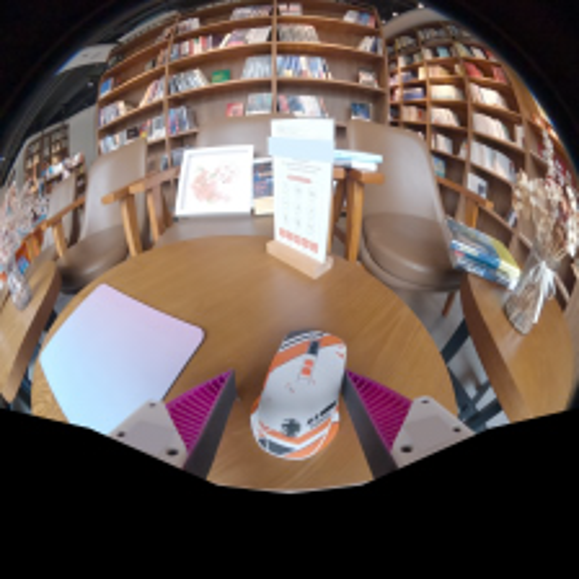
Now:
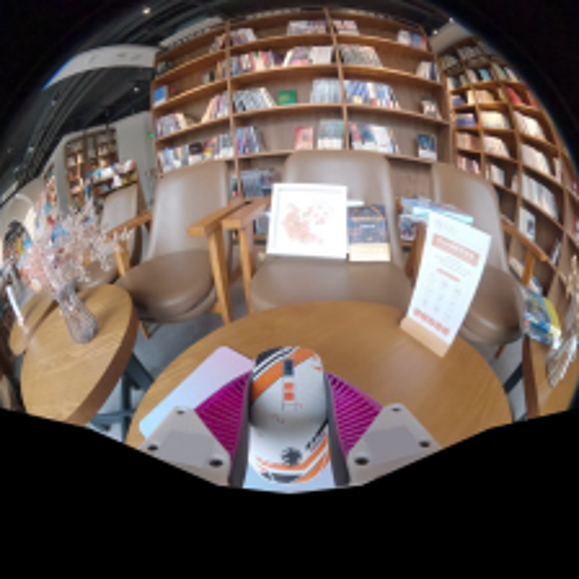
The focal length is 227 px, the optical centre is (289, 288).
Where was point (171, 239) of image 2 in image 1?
[100, 217]
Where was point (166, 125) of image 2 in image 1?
[108, 114]
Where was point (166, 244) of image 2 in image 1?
[96, 223]
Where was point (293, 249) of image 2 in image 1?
[200, 209]
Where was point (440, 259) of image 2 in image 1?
[288, 164]
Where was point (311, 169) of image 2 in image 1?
[222, 134]
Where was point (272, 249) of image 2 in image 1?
[180, 211]
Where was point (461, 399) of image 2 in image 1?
[339, 324]
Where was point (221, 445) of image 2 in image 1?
on the gripper
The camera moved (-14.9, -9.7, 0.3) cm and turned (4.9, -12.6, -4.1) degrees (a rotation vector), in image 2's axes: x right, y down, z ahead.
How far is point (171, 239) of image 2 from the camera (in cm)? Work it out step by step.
In image 1: (100, 217)
Lens distortion: too large to triangulate
Depth ~ 98.2 cm
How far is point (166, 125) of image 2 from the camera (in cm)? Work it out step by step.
In image 1: (108, 114)
Lens distortion: too large to triangulate
Depth ~ 141.3 cm
